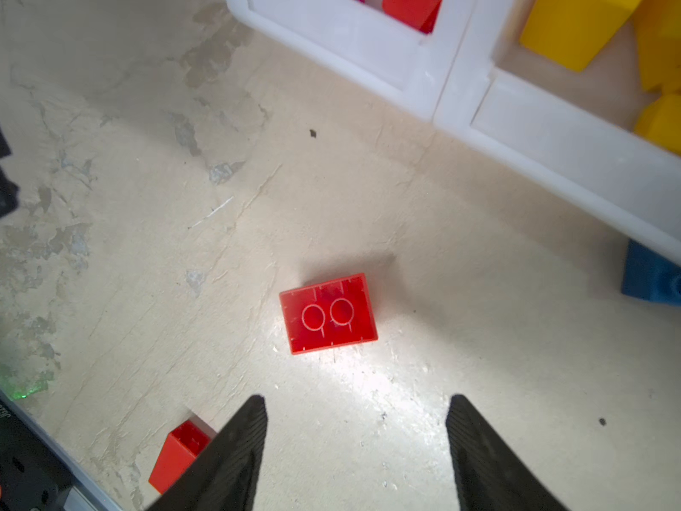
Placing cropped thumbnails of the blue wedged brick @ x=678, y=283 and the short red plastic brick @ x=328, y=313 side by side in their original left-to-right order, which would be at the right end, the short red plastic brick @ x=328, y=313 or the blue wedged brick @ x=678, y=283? The blue wedged brick.
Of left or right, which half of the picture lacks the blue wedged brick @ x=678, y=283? Left.
